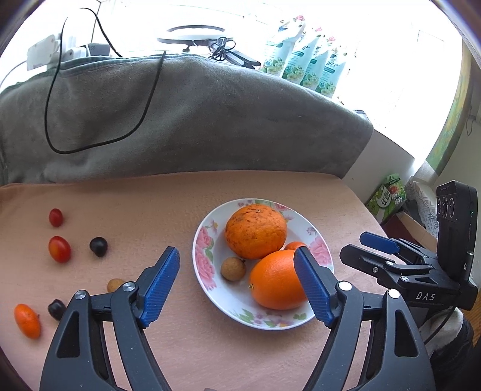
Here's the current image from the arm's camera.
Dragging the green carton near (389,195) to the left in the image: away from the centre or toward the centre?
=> Toward the centre.
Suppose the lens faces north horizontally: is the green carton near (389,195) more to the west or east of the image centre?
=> East.
